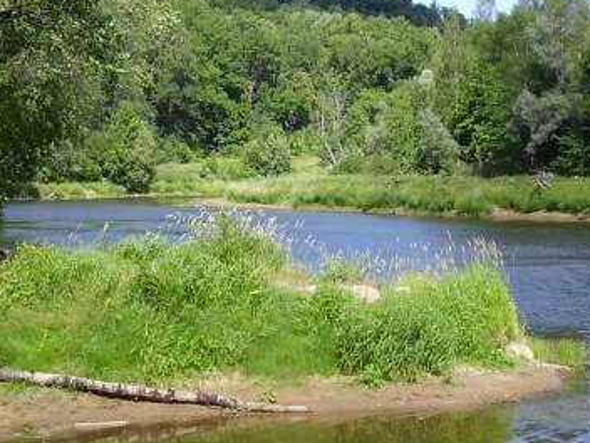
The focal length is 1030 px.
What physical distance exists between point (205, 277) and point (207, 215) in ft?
9.90

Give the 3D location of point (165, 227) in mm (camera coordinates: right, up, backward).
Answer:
(-6605, -282, -52967)

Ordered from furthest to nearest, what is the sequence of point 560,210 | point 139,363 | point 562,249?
point 560,210 → point 562,249 → point 139,363

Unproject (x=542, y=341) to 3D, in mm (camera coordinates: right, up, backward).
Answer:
(5403, -2617, -22450)

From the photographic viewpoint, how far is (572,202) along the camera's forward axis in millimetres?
66143

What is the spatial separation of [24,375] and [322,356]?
205 inches

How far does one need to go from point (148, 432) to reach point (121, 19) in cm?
1734

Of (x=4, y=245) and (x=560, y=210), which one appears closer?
(x=4, y=245)

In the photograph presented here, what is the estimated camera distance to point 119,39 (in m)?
27.6

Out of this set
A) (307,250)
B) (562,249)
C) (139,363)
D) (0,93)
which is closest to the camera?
(139,363)

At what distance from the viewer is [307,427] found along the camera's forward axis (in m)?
16.5

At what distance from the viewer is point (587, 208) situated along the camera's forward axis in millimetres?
64884

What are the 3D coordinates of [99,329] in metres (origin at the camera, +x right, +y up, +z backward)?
(-3.34, -1.84, -17.94)

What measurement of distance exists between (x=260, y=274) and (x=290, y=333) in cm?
144

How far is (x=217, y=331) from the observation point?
18.2 metres

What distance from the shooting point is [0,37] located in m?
27.2

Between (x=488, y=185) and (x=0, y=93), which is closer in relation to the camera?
(x=0, y=93)

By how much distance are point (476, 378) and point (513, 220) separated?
158ft

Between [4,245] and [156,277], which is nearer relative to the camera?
[156,277]

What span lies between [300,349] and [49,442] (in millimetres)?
5035

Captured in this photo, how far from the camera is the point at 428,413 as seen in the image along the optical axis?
57.1 ft

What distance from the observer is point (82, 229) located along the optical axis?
54080 millimetres

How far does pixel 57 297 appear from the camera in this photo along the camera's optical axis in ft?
60.2
